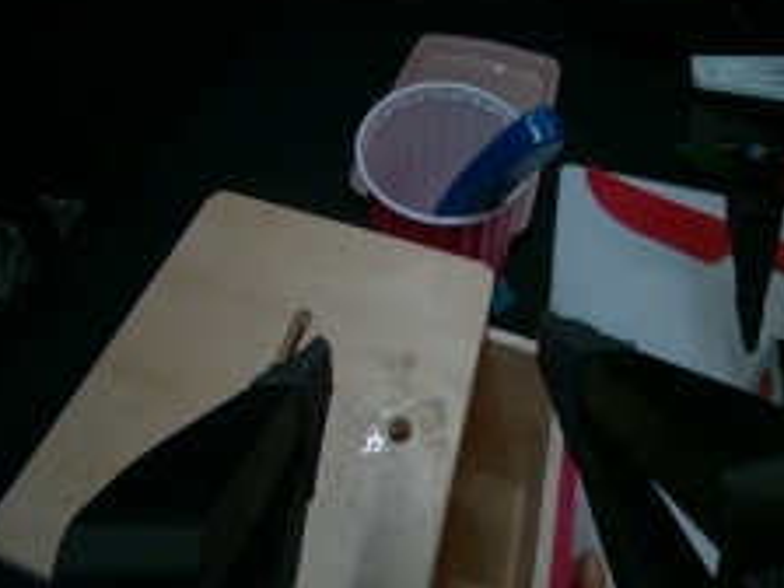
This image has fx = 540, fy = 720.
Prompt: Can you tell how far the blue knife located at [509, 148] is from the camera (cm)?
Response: 21.1 cm from the camera.

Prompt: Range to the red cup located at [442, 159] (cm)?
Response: Roughly 31.3 cm.

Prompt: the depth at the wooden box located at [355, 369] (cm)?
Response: About 19.2 cm from the camera.

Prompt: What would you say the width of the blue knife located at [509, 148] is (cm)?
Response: Just about 1.9 cm.

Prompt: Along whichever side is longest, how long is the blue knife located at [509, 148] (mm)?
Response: It measures roughly 57 mm.

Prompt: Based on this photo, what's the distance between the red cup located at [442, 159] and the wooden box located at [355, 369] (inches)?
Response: approx 5.7 in

